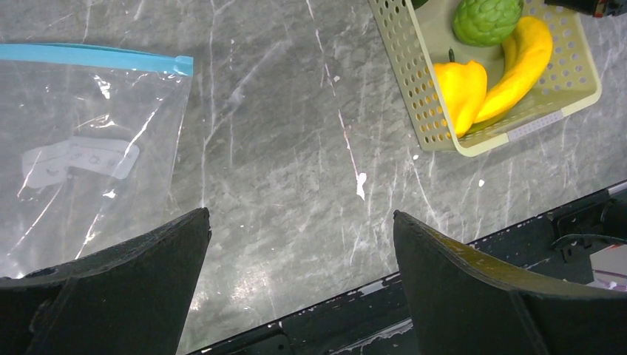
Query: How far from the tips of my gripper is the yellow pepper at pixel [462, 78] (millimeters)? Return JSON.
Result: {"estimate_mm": 290}
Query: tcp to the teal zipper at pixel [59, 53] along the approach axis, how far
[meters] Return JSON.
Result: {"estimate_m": 0.167}
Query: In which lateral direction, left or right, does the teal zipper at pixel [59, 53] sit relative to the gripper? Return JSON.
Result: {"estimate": "left"}
